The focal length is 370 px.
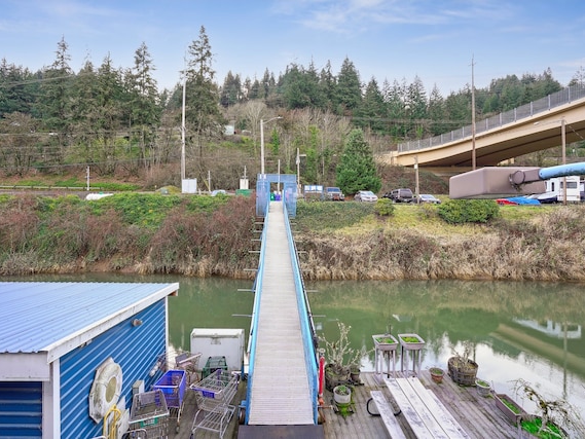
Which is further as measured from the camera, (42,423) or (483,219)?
(483,219)

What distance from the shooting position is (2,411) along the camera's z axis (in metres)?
4.20

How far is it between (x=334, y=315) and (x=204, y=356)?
745 centimetres

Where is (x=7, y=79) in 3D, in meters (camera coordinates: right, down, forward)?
(-43.98, -21.59, 55.96)

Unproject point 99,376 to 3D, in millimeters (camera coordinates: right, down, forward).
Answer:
(-2708, 2201, 5124)

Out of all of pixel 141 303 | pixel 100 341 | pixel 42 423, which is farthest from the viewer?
pixel 141 303

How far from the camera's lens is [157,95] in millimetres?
45583

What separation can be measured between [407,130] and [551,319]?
4780 cm

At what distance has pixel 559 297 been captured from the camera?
58.2 feet

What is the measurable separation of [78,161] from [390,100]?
5249 centimetres

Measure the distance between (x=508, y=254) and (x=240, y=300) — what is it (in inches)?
592

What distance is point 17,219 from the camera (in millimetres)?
22144

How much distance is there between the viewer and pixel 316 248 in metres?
21.1

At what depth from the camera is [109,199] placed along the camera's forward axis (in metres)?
24.3

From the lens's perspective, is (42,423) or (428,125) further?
(428,125)

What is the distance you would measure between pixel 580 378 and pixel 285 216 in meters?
11.4

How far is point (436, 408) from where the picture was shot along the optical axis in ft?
19.9

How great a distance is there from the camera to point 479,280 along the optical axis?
66.9 ft

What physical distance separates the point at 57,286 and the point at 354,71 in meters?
65.7

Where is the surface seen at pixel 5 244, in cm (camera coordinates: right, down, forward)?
(-1721, 148, 2174)

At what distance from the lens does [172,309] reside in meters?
15.4

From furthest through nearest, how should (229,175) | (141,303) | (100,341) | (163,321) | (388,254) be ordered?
(229,175)
(388,254)
(163,321)
(141,303)
(100,341)

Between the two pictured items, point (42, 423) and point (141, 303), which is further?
point (141, 303)
